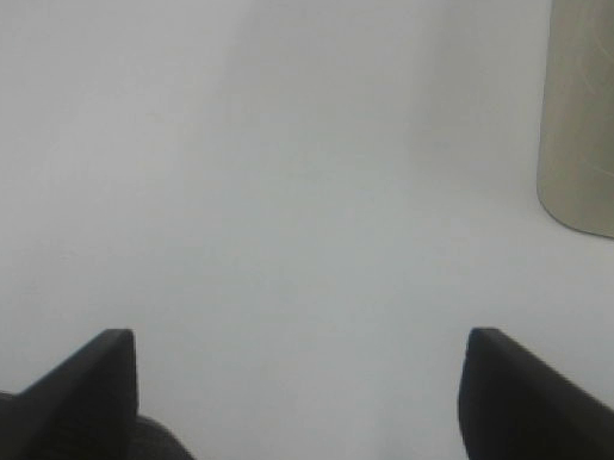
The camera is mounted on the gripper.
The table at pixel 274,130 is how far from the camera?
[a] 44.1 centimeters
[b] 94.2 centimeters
a
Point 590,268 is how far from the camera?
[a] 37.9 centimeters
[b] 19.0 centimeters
a
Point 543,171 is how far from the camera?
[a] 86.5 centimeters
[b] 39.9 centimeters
b
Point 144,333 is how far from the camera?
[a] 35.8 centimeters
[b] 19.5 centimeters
a
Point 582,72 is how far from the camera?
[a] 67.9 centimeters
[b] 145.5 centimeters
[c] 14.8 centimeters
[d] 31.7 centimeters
d
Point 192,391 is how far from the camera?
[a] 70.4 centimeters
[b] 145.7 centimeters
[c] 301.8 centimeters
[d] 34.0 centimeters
d
